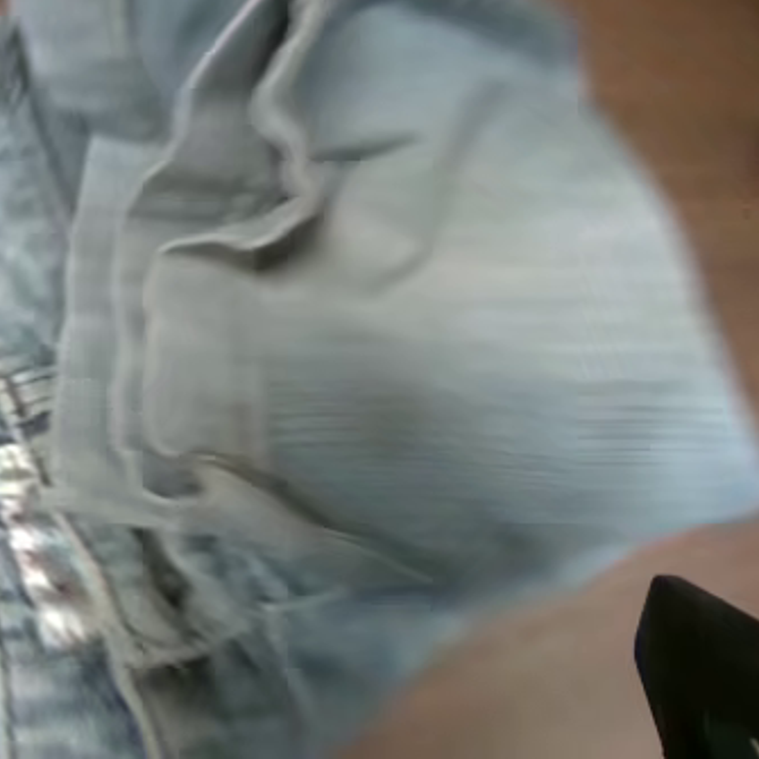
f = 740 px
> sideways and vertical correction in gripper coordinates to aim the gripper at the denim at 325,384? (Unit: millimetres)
It's 11 millimetres right and 28 millimetres down in the gripper's frame.
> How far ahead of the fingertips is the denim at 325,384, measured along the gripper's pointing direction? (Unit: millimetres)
Approx. 115 millimetres.
